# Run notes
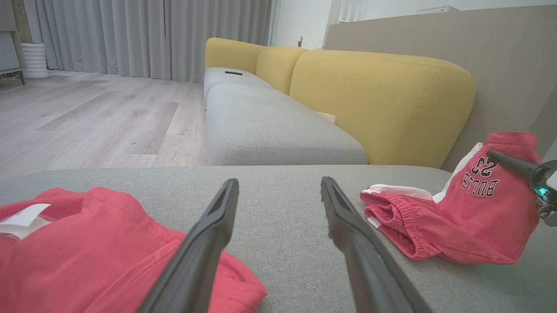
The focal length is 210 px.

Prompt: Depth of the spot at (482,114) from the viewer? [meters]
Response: Close to 0.747m.

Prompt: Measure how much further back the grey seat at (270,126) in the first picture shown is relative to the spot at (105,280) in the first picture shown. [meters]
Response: The gap is 0.593m.

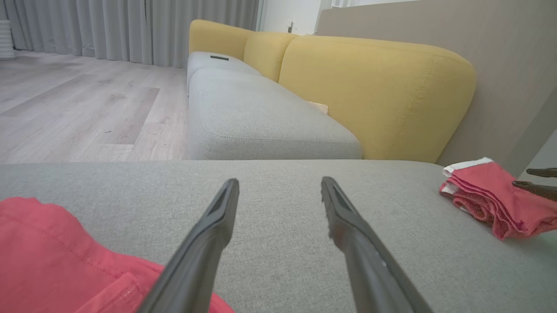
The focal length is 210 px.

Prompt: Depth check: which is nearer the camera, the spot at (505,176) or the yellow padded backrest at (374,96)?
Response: The nearer one is the spot at (505,176).

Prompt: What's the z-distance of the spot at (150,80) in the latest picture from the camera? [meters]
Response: It's about 2.209m away.

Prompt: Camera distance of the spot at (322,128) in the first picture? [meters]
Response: 0.847m, roughly.

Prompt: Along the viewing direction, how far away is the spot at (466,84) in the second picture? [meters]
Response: It's roughly 0.669m from the lens.

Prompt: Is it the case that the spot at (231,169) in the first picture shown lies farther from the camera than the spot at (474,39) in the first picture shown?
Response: No

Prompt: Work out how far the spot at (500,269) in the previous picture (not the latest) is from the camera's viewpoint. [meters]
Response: I'd say 0.285m.

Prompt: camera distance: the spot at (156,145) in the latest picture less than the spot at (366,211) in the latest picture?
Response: No

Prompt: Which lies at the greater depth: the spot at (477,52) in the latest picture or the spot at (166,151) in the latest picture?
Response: The spot at (166,151) in the latest picture is deeper.

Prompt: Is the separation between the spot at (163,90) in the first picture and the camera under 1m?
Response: No

